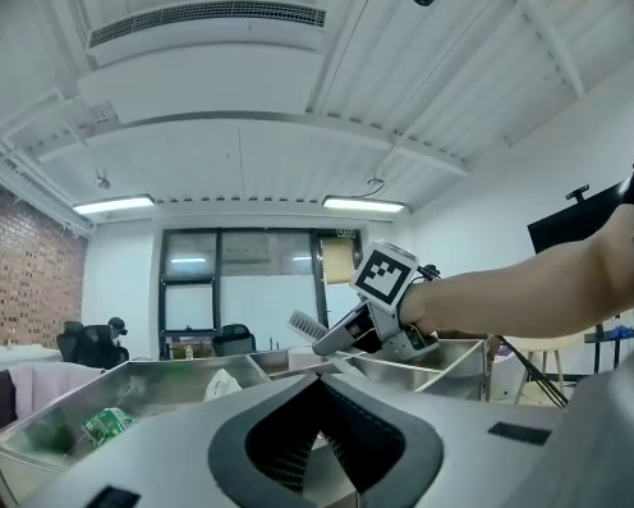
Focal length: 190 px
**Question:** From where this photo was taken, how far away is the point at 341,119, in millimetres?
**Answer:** Around 1860 millimetres.

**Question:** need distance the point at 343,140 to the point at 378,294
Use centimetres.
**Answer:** They're about 212.8 centimetres apart.

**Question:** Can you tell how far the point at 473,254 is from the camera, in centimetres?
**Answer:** The depth is 236.2 centimetres.

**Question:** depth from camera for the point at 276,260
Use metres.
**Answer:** Estimated at 3.262 metres.

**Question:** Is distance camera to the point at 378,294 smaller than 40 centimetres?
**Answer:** Yes

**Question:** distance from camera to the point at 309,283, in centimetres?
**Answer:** About 328.1 centimetres.

